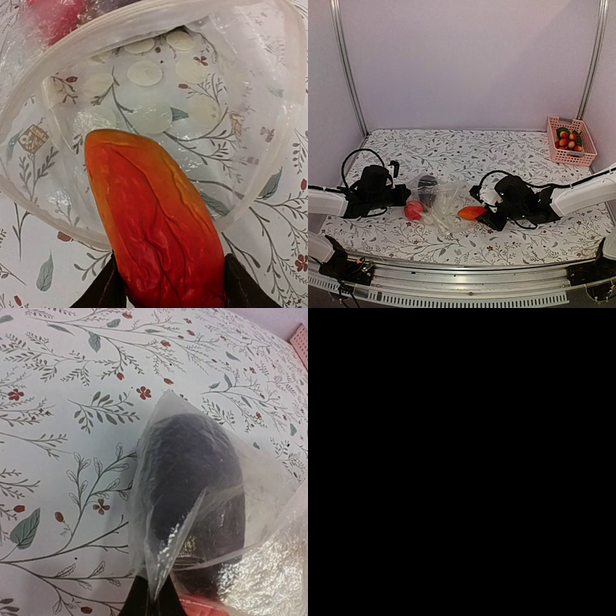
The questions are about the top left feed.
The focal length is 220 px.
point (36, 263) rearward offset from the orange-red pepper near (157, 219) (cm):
4.9
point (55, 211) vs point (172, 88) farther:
point (172, 88)
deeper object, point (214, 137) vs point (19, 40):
point (19, 40)
